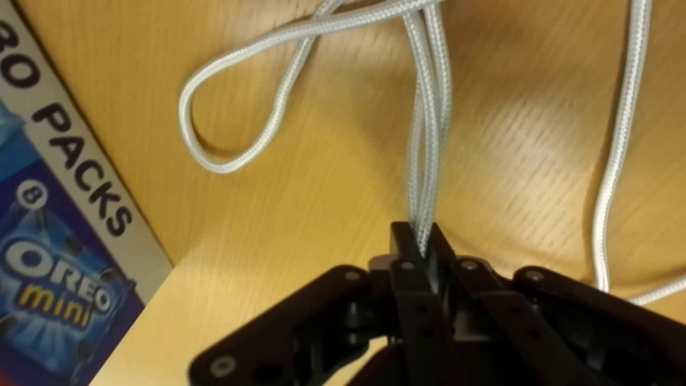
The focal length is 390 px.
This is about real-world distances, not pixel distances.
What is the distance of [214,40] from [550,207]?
0.623ft

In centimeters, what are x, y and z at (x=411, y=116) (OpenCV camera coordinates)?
(3.3, -3.9, 19.4)

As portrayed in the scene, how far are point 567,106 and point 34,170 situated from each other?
0.876 feet

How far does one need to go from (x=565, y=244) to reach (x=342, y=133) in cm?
13.4

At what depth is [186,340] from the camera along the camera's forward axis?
13.66 inches

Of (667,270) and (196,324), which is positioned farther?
(196,324)

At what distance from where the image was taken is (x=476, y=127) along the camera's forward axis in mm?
190

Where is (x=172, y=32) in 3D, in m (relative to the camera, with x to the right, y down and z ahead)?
(-0.087, -0.082, 0.198)

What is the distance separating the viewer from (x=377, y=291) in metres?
0.12

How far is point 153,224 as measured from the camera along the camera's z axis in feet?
0.91

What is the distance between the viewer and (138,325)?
35.0 cm

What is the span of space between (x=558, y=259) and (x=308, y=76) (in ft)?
0.55

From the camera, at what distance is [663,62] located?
0.522 feet

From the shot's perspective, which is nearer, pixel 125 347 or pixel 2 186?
pixel 2 186

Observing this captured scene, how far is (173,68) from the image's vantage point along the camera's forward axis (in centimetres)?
20.8

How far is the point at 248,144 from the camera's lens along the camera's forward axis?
0.735 ft

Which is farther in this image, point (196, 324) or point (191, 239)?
point (196, 324)

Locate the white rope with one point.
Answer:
(431,145)
